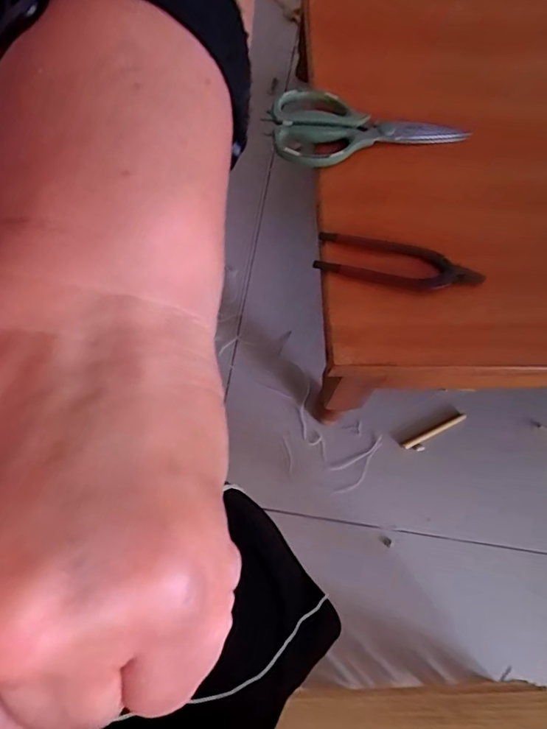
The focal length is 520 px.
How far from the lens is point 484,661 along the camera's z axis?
1.830ft

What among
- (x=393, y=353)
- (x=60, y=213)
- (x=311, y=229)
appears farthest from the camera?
(x=311, y=229)

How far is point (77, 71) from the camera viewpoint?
105 millimetres

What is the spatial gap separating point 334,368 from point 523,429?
35.8cm

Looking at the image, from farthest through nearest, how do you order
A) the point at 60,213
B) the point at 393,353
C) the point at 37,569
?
the point at 393,353, the point at 60,213, the point at 37,569

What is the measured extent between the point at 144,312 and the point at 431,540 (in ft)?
1.93

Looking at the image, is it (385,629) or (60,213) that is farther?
(385,629)

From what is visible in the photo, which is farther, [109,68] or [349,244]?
[349,244]

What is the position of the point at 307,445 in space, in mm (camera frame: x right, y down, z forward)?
(43, 101, 640)

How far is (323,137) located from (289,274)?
17.2 cm

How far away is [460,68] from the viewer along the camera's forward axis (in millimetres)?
620

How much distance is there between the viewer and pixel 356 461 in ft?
2.10

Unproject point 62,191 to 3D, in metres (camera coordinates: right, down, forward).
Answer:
(-0.041, -0.034, 0.101)

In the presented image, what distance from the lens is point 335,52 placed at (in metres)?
0.65

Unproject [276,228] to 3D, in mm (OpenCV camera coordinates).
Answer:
(3, -160, 606)

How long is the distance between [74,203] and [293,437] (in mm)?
559

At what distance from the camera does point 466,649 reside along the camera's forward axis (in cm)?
56.4

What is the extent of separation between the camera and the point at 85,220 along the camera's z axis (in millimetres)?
101

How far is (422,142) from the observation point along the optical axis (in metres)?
0.53

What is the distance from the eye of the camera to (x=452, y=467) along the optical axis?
2.102 feet

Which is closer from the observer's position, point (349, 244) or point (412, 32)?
point (349, 244)

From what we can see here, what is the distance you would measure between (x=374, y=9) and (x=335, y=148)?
0.18m

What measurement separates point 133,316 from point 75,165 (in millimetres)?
32
